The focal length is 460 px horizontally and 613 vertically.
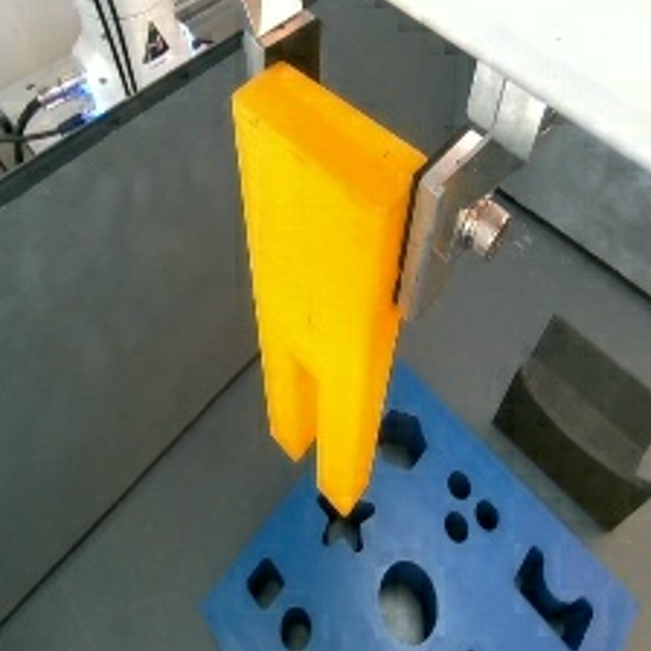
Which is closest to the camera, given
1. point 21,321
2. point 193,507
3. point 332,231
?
point 332,231

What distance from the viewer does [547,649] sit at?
0.320 meters

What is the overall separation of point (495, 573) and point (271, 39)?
326mm

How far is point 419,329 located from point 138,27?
0.421 metres

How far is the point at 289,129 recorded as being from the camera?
0.397ft

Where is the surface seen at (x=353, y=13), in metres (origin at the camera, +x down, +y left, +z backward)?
(-0.275, -0.032, -0.527)

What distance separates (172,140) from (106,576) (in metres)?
0.297

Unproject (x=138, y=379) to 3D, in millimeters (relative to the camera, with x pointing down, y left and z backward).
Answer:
(37, 172, -415)

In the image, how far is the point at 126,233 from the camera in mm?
405

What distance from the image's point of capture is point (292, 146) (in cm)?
11.8

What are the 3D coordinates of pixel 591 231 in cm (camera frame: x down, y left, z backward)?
(-8.5, -31.8, -54.2)

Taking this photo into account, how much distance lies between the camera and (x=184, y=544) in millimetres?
397

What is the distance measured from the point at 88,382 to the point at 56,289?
0.065 m

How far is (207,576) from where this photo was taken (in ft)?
1.265

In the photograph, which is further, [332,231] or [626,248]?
[626,248]

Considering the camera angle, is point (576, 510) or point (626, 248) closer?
point (576, 510)

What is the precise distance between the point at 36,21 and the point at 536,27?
37.74 inches

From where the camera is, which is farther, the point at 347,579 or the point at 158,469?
the point at 158,469

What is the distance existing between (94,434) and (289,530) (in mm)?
186

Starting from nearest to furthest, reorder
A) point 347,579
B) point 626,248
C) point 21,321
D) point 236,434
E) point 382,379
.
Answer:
point 382,379 < point 347,579 < point 21,321 < point 236,434 < point 626,248

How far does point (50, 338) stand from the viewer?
375 millimetres

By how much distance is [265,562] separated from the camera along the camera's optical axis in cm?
34.9

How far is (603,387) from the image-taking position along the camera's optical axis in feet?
1.473
